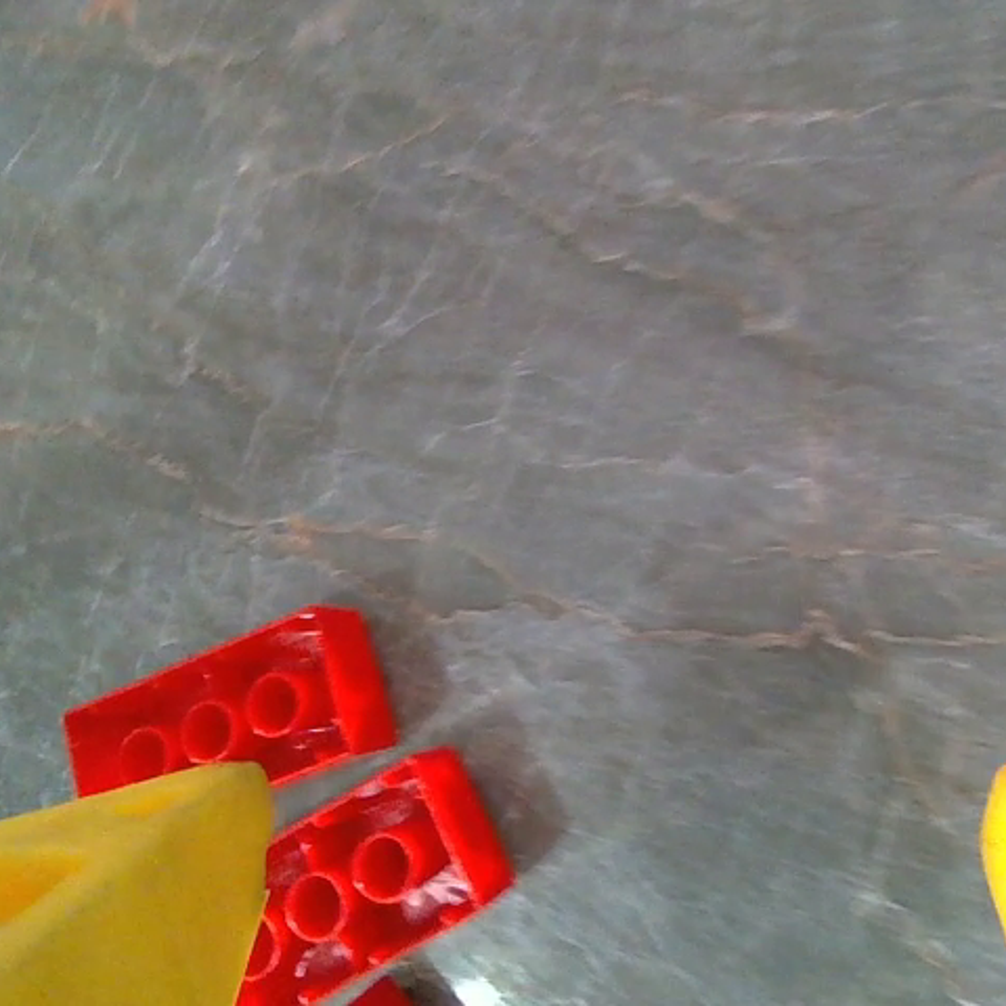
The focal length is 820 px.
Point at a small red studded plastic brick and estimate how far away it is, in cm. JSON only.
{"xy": [286, 696], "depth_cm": 16.9}
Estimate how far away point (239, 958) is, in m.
0.09
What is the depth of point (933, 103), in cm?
18.6
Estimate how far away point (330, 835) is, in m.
0.16
